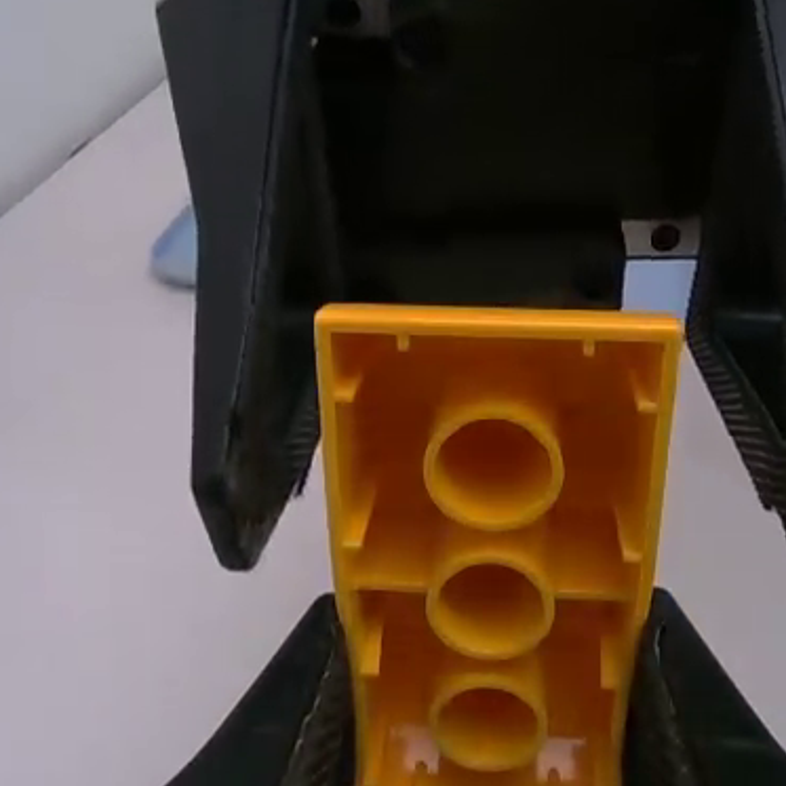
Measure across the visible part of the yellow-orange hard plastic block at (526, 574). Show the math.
Actual size ≈ 3.1 cm
Edges: (336, 570), (652, 578)
Size in the image = √((652 − 336)² + (578 − 570)²) = 316 px
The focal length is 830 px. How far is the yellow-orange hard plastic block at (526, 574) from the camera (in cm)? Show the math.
Distance from the camera = focal length × actual size ÷ size in the image = 830 × 3.1 ÷ 316 = 8.1 cm
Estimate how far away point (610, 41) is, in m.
0.12
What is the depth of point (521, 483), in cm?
8.1
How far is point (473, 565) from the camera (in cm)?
8.8
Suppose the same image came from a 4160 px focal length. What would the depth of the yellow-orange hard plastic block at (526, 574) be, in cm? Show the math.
Distance from the camera = focal length × actual size ÷ size in the image = 4160 × 3.1 ÷ 316 = 40.8 cm
